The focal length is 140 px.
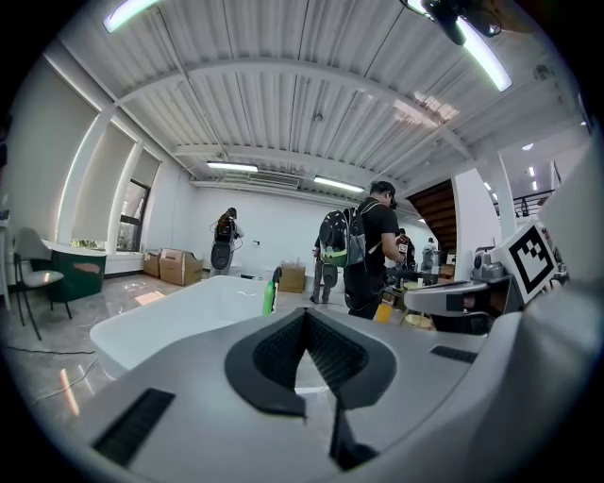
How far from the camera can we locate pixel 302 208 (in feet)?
13.196

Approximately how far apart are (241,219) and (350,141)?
3.233 metres

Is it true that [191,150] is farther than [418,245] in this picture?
No

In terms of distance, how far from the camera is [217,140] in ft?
6.303

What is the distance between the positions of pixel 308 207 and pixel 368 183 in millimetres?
1795

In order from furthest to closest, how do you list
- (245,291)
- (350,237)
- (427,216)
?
1. (427,216)
2. (245,291)
3. (350,237)

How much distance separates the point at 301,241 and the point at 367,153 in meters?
2.647

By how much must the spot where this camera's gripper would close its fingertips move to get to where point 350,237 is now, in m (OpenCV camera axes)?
(0.323, -0.077, 0.819)

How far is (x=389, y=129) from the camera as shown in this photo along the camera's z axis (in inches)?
60.94

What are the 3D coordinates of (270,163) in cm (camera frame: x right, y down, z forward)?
(-69.7, -173.7, 293.4)

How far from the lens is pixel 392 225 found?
2.904 feet

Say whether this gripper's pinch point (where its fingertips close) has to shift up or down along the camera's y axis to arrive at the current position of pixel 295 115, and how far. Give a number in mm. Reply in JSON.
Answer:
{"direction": "up", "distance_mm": 1830}

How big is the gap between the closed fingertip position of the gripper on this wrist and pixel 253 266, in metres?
3.901

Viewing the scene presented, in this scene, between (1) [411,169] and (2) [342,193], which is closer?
(1) [411,169]

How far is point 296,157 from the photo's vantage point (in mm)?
2453

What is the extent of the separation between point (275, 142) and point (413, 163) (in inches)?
103.00

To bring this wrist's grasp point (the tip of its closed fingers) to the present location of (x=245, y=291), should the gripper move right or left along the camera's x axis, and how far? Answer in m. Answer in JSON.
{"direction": "left", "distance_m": 0.625}

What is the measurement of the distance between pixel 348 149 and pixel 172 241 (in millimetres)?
4488

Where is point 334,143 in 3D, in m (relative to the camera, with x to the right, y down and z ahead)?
(0.562, -1.651, 2.115)

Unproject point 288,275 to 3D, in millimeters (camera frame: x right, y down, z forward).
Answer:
(-293, 786, 3114)

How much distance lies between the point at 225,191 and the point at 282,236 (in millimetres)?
2184

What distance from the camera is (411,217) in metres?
4.106

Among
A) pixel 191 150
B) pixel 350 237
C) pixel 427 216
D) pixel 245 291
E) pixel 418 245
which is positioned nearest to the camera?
pixel 350 237

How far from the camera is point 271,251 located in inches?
150.69

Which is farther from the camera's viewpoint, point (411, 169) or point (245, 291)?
point (411, 169)

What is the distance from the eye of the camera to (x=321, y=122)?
1.696 metres

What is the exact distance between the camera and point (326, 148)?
2265 millimetres
